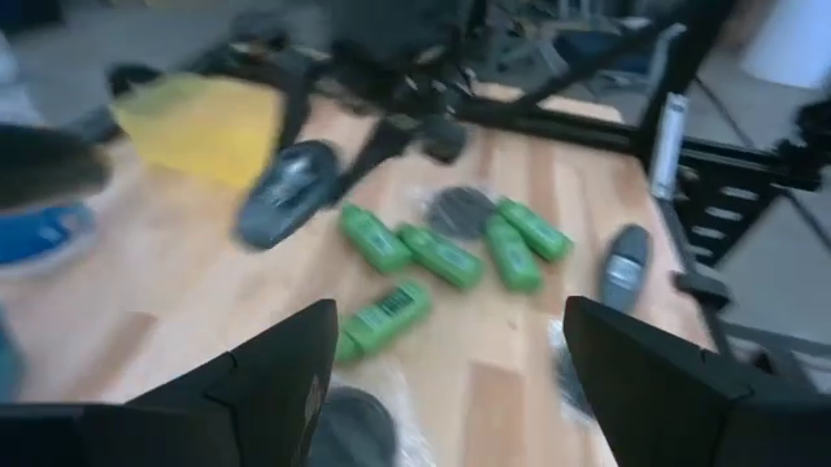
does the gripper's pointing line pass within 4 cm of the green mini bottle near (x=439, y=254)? No.
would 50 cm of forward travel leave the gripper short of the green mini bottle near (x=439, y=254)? No.
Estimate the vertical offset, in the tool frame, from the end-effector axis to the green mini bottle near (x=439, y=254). 10.5 cm down.
